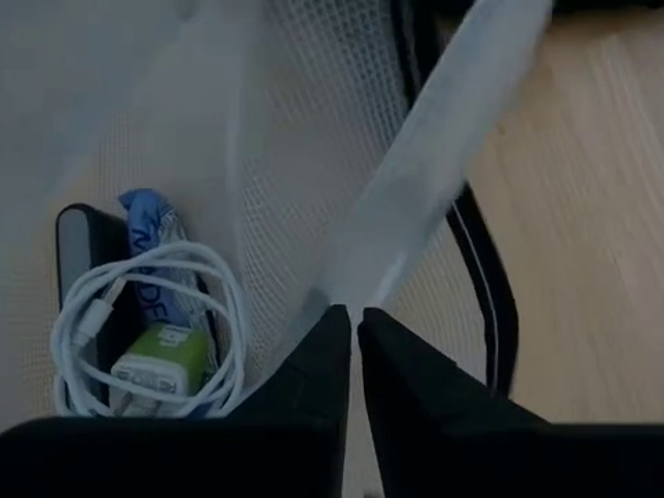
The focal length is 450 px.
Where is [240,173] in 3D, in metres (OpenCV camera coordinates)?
(-0.052, -0.042, 0.251)

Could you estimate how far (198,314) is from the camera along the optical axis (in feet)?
0.763

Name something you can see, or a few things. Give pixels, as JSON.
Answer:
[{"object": "coiled white cable", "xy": [148, 332]}]

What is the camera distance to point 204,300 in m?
0.228

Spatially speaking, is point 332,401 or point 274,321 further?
point 274,321

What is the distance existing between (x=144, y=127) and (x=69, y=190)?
0.056m

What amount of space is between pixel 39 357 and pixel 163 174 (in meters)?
0.124

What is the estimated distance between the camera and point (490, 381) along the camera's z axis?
0.792 ft

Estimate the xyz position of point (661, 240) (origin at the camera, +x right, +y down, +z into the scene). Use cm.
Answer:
(17.7, -0.5, 24.8)

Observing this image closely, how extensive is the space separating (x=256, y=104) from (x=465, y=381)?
22.1 centimetres

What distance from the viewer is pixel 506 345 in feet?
0.798

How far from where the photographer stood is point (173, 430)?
3.4cm

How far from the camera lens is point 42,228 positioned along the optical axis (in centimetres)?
24.9

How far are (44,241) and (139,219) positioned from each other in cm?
6.9

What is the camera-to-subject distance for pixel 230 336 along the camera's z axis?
23.5cm

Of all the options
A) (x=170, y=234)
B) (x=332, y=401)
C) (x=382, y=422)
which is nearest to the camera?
(x=332, y=401)

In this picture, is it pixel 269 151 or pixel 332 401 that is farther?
pixel 269 151

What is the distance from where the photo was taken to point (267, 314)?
9.63 inches
